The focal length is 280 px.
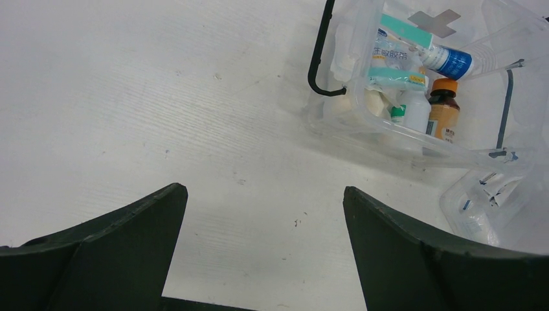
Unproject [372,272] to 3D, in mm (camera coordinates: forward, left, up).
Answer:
(105, -38, -43)

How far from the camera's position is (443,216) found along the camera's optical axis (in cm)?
40.0

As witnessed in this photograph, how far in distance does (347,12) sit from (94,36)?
292 mm

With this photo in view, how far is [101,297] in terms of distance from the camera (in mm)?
78

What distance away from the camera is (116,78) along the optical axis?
28.2cm

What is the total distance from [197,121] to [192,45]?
0.274ft

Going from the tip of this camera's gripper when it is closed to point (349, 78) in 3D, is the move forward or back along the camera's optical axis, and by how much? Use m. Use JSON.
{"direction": "forward", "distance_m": 0.105}

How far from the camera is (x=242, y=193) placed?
1.041 feet

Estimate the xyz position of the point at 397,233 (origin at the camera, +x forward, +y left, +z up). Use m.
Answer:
(0.083, -0.037, -0.022)

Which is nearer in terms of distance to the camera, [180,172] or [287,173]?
[180,172]

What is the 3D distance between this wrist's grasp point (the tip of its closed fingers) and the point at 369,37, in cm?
18.1

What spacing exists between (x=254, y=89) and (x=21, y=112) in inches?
8.93

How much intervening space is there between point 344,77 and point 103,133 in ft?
0.794

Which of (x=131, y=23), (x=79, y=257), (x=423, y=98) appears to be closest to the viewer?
(x=79, y=257)

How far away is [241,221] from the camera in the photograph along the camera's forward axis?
317 mm

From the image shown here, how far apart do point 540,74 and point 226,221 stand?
0.556 m

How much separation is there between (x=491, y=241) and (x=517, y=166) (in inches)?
5.27

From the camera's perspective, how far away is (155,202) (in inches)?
4.43

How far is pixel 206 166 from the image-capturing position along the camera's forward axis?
1.005 ft

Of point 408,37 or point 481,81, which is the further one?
point 481,81

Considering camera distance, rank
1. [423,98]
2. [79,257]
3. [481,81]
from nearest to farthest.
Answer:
[79,257], [423,98], [481,81]

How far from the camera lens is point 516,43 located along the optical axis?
1.457ft

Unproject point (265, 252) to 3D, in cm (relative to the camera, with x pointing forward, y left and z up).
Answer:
(32.5, 0.9, -10.8)

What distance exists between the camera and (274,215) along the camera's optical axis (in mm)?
328

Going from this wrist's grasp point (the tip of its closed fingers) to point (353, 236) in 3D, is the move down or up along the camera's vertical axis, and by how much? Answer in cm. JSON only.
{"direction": "down", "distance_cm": 1.9}

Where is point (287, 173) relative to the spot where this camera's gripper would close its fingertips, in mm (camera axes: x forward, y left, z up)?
(183, -22, 0)

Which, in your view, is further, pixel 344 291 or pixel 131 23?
pixel 344 291
